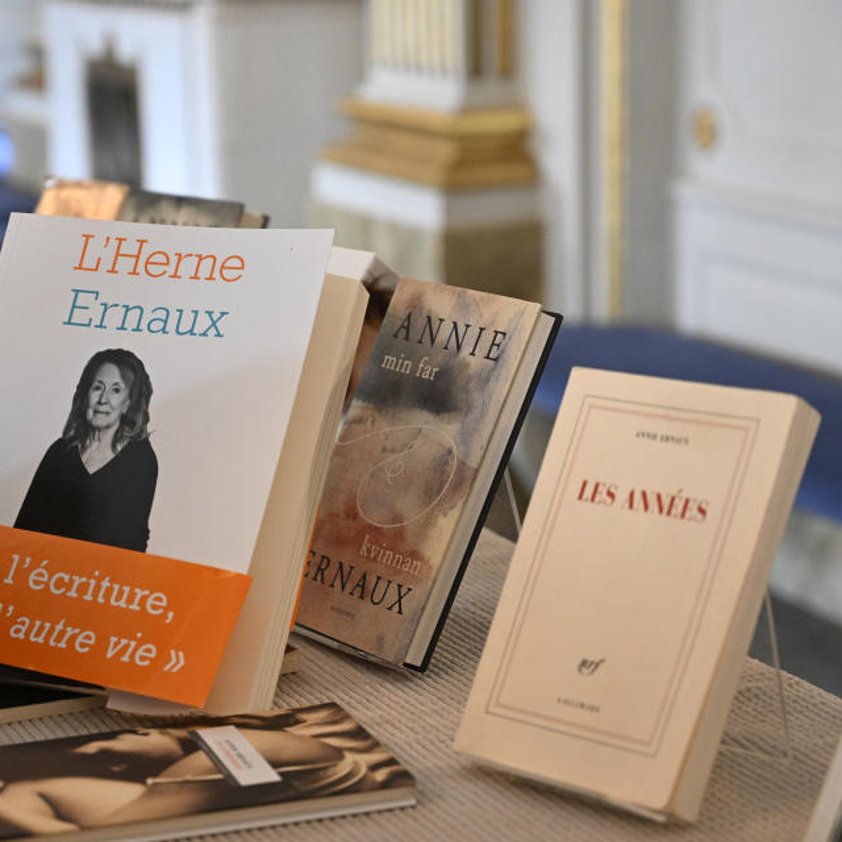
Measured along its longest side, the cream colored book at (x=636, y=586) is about 20 cm.
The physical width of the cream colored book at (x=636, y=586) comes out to 12 cm.
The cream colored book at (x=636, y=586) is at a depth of 107 cm.
